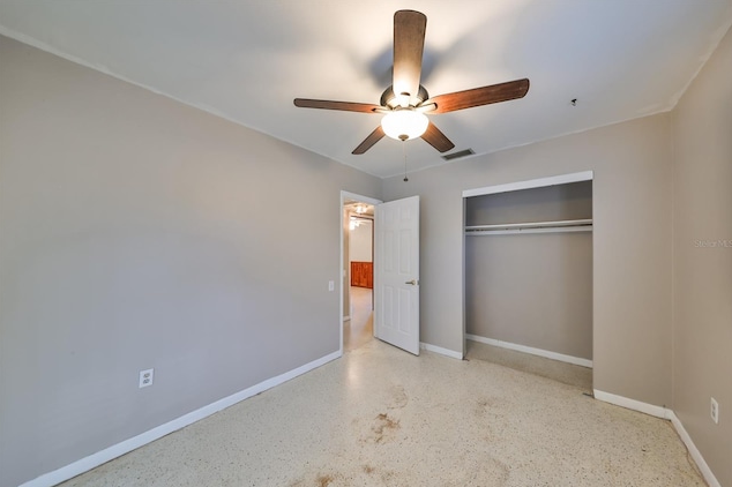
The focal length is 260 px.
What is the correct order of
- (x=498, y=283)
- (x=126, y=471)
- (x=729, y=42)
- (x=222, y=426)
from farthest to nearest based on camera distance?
(x=498, y=283)
(x=222, y=426)
(x=126, y=471)
(x=729, y=42)

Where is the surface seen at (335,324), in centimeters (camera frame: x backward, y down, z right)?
(-328, 101, -38)

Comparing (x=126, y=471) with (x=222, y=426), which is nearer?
(x=126, y=471)

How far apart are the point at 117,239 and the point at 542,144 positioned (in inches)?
146

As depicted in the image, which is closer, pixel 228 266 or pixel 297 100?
pixel 297 100

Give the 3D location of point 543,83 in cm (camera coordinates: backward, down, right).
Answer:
(-182, -110, 122)

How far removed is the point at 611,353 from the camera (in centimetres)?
232

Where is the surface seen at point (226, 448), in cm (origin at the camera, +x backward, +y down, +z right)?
(-182, 140, -95)

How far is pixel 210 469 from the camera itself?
5.40 ft

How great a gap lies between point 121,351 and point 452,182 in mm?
3482

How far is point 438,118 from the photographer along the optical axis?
228 cm

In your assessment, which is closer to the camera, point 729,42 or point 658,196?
point 729,42

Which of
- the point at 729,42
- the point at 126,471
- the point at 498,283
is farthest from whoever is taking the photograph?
the point at 498,283

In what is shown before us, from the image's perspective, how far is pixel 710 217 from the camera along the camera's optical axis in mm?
1574

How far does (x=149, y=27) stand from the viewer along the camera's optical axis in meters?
1.39

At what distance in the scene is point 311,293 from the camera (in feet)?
9.89

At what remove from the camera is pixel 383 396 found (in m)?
2.44

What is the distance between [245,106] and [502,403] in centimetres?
332

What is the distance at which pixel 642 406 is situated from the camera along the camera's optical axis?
219 centimetres

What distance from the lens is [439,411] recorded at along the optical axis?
2.21 metres

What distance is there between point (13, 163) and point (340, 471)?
2.54 meters

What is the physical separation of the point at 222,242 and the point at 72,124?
3.71ft

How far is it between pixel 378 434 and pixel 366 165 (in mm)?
2879
